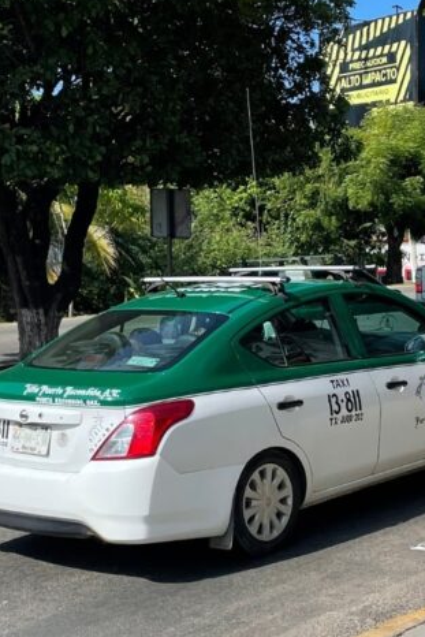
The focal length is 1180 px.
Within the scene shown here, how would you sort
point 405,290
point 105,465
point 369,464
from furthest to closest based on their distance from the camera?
point 405,290, point 369,464, point 105,465

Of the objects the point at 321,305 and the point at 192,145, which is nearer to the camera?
the point at 321,305

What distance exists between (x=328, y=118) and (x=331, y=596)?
38.6 feet

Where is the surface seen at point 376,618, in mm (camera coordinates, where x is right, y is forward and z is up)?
(768, 5586, -1397)

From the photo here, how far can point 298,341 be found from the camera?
278 inches

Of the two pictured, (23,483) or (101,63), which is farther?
(101,63)

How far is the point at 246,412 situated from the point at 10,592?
1.54 meters

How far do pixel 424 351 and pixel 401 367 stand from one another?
334mm

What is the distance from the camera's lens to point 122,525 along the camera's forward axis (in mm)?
6060

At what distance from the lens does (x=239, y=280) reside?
7570mm

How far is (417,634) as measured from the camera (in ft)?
16.5

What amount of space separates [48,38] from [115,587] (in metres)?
8.66

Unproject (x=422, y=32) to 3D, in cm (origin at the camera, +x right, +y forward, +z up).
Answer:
(713, 3926, 969)

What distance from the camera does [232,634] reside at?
5.49 meters

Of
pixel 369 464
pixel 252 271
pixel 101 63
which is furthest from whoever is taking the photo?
pixel 101 63

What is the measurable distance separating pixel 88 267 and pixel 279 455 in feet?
74.0

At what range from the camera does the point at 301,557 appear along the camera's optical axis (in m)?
6.68

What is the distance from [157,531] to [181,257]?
76.4ft

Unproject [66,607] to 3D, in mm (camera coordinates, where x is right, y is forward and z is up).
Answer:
(-721, 6003, -1428)

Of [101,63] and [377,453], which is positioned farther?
[101,63]

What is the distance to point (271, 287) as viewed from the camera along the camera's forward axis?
7314mm

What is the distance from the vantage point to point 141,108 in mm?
14135

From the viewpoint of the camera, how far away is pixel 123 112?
47.4 feet
